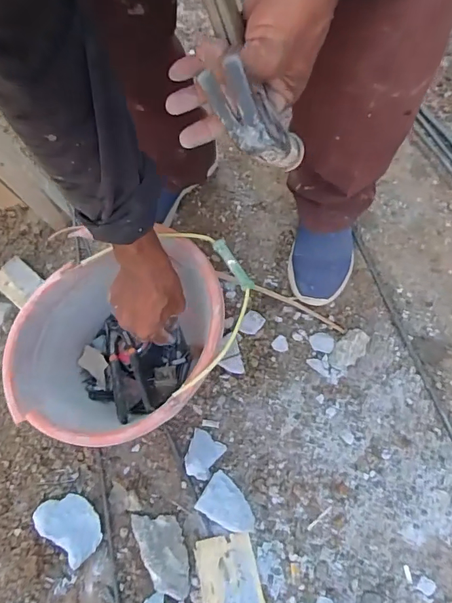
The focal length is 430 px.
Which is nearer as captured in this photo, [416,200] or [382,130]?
[382,130]

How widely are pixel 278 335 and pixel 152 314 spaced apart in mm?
292

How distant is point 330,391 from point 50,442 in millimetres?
461

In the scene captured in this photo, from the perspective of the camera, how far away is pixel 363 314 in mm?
748

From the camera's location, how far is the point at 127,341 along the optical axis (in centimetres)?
68.9

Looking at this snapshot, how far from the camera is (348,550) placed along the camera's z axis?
61.5cm

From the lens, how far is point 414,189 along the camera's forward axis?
2.788ft

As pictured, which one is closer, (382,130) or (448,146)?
(382,130)

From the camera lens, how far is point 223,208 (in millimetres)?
835

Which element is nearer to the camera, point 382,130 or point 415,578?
point 382,130

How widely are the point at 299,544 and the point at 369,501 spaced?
0.398 feet

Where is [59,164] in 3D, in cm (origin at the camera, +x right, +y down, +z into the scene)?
(-14.2, -11.7, 36.3)

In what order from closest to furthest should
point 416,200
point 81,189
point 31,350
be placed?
point 81,189
point 31,350
point 416,200

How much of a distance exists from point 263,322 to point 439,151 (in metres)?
0.52

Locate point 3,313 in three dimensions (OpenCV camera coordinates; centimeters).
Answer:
(-38.8, 2.1, 74.3)

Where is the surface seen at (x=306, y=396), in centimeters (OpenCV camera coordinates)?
(13.6, 16.0, 71.7)

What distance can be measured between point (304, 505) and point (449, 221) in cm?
58.4

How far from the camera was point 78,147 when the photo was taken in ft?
1.14

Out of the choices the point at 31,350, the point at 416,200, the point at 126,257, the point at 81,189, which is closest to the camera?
the point at 81,189

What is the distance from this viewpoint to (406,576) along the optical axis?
0.60m

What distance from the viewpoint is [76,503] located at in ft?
2.06

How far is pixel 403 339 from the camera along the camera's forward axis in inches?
28.54

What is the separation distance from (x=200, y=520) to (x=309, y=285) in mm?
410
